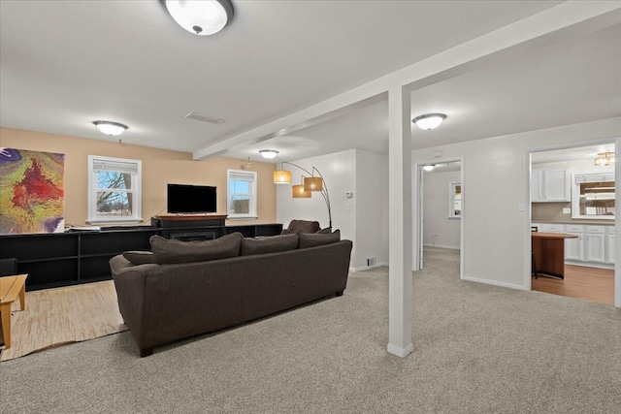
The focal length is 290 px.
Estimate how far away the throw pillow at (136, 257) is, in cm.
261.9
